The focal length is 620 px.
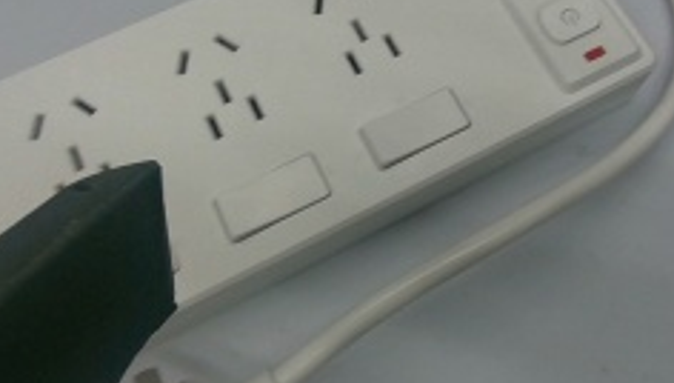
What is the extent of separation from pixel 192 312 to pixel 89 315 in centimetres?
10.0

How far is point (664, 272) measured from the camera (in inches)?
7.14

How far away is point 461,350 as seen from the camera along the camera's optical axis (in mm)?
181

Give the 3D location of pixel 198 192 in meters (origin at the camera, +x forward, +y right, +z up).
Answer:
(0.175, -0.037, 0.000)

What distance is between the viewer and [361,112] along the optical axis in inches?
6.97

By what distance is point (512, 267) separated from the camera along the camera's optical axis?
186 millimetres

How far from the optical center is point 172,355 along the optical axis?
0.618 ft

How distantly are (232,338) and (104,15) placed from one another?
121 mm

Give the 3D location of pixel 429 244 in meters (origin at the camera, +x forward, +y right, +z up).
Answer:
(0.190, 0.029, -0.016)

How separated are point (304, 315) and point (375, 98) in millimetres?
67

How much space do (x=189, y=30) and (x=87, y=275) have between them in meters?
0.129

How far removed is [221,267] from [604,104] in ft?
0.400

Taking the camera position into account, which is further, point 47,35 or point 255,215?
point 47,35

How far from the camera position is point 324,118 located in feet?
0.582

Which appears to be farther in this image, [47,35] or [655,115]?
[47,35]

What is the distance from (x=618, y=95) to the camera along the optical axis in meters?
0.181

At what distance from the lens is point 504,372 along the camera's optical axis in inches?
7.01

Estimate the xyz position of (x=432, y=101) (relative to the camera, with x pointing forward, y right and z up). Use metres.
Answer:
(0.175, 0.028, 0.026)

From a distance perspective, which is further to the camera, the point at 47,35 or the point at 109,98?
the point at 47,35

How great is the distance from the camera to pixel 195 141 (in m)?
0.179

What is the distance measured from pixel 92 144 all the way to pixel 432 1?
0.351 feet
